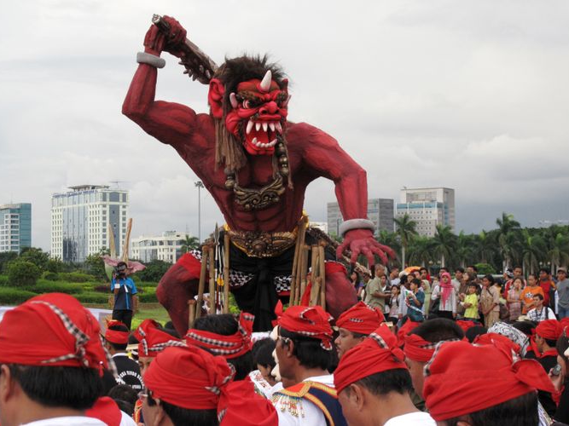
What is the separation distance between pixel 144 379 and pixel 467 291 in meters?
12.3

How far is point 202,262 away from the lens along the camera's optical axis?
6.17 m

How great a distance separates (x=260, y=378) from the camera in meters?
5.40

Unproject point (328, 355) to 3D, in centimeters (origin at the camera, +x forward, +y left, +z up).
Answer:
(402, -22, -71)

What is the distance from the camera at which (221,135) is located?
5.67 metres

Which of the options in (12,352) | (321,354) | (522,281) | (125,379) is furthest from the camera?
(522,281)

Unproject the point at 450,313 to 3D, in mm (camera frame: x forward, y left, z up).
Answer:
(14251, -2923, -1777)

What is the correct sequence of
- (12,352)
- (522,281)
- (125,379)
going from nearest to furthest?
1. (12,352)
2. (125,379)
3. (522,281)

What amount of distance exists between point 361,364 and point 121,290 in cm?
870

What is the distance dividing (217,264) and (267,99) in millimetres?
1433

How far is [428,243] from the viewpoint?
242 feet

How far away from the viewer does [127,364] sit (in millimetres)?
6079

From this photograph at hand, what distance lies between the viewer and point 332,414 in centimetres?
365

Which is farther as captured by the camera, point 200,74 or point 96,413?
point 200,74

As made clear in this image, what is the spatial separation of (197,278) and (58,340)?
4.20 meters

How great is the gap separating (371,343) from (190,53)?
3436 mm

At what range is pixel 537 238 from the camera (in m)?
63.5

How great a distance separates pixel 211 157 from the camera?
579 cm

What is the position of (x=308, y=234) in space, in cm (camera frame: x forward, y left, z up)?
(623, -18, -17)

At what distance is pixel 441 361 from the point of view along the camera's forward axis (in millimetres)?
2375

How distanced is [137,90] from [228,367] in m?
3.20

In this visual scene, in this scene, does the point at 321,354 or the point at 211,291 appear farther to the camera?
the point at 211,291

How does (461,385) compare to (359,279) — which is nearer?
(461,385)
